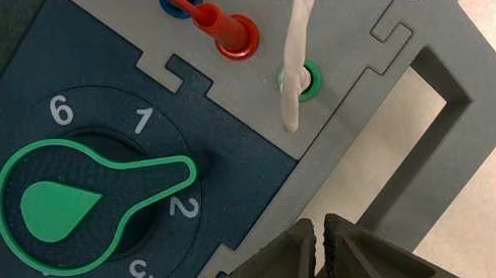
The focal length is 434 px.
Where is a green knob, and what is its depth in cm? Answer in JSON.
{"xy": [69, 207], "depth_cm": 12.5}
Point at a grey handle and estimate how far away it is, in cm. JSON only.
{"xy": [467, 106], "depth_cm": 13.3}
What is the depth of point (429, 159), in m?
0.135
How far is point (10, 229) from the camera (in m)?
0.128
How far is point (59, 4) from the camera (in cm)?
14.0
